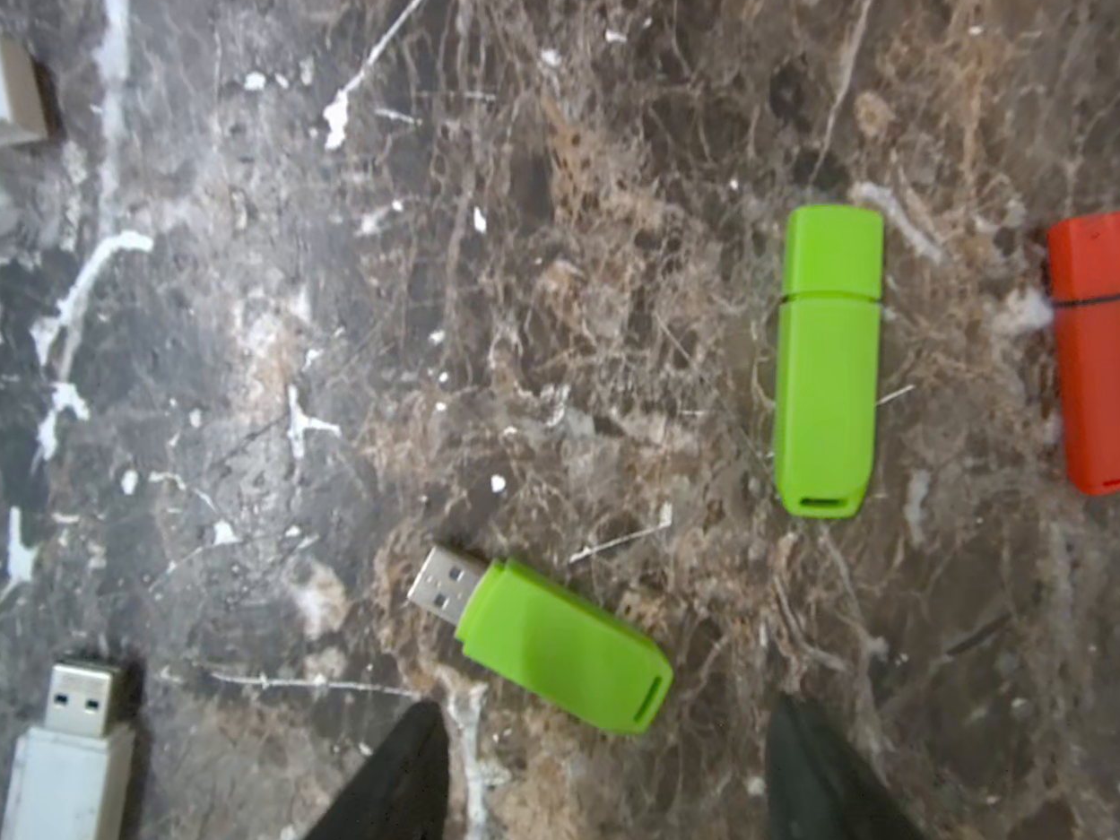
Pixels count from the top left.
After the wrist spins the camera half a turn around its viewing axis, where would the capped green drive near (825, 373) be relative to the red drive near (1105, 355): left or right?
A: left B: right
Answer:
B
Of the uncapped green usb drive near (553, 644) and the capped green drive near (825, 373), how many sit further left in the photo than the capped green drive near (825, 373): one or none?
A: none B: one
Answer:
B
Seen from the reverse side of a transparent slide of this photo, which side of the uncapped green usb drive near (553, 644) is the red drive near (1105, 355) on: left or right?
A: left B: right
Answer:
A
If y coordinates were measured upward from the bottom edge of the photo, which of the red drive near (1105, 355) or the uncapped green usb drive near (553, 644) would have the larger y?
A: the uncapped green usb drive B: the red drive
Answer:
B
